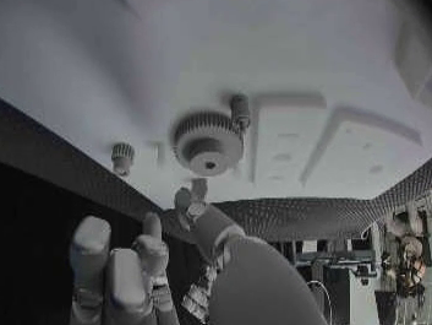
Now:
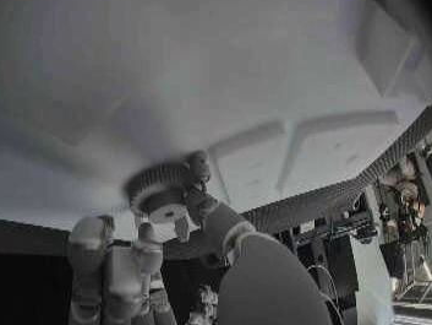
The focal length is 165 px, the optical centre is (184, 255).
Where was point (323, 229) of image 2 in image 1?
[325, 255]
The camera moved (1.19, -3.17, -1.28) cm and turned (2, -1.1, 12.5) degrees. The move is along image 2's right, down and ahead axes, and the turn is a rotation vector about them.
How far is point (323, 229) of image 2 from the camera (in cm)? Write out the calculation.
In image 1: (325, 255)
Lens distortion: too large to triangulate
Depth by eye ≈ 77.3 cm
